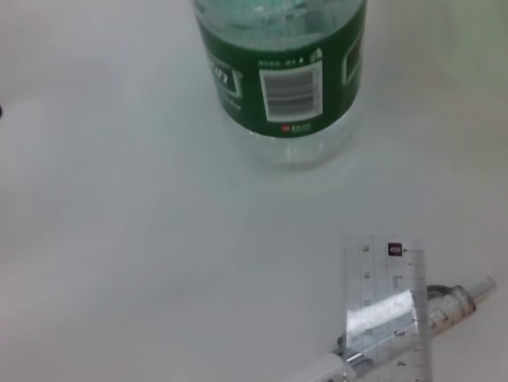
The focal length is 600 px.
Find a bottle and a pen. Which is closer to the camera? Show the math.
Bottle: pixel (277, 37), depth ~ 18.7 cm
Pen: pixel (318, 380), depth ~ 20.8 cm
Depths: 18.7 < 20.8
Closer to the camera: bottle
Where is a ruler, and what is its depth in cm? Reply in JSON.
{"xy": [386, 325], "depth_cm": 21.6}
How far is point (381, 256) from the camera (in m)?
0.23
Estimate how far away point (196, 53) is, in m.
0.30
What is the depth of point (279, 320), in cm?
22.8
